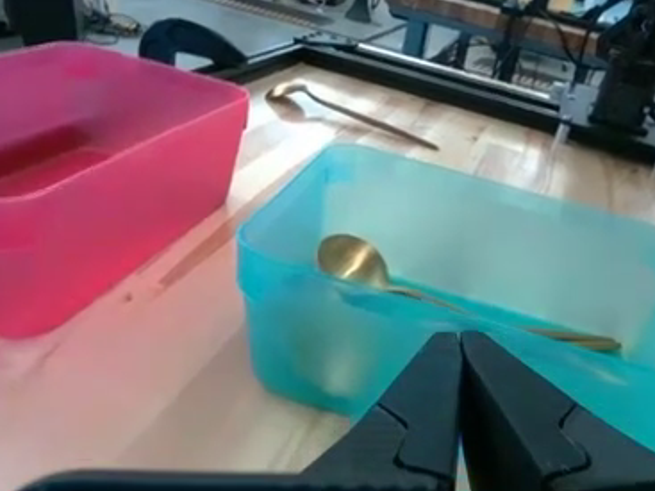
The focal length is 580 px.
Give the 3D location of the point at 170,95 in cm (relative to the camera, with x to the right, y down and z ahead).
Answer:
(-9.3, -9.0, 36.7)

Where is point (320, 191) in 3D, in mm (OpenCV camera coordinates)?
(-2, -27, 296)

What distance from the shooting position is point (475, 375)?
0.08 m

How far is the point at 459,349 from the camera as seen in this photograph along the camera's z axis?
93mm

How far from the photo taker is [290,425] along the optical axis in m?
0.23

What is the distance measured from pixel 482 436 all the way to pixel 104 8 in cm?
438.1

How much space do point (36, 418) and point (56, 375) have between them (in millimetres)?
22

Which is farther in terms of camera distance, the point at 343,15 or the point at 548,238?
the point at 343,15

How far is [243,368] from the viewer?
0.821 ft

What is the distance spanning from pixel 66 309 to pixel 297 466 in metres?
0.12

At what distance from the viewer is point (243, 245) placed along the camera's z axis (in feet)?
0.68

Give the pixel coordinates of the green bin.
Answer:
[497, 315]

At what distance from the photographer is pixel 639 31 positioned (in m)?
0.53

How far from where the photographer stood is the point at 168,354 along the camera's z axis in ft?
0.83

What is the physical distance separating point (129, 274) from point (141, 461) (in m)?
0.12

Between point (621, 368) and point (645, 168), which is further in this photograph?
point (645, 168)

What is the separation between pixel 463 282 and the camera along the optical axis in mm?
316

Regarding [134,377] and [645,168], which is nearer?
[134,377]
